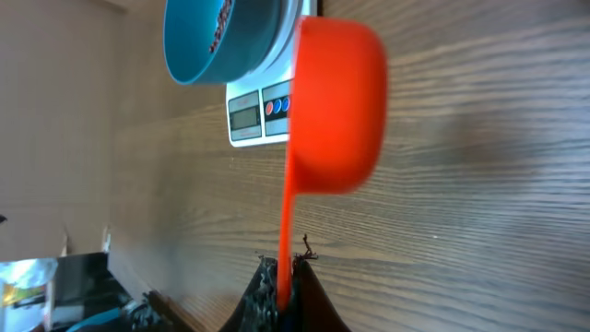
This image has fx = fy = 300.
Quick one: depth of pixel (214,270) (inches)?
The distance between the lens and pixel (214,270) is 18 in.
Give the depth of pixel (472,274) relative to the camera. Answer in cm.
The depth of pixel (472,274) is 20 cm.
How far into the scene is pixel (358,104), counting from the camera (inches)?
The depth of pixel (358,104) is 4 in.
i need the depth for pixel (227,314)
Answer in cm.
Pixel (227,314) lies at roughly 42 cm from the camera.
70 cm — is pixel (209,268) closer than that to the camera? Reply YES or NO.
YES
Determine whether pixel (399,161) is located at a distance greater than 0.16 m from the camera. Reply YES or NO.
YES
